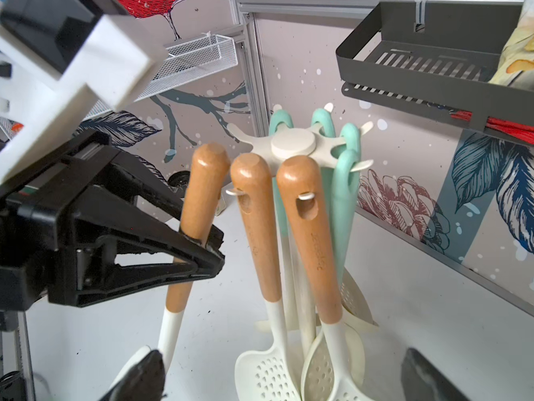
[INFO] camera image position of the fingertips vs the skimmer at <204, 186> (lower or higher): lower
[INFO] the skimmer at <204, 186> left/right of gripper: left
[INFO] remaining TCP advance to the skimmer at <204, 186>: 2.8 in
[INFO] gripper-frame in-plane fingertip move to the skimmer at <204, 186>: left: 1.6 in, then up: 1.3 in
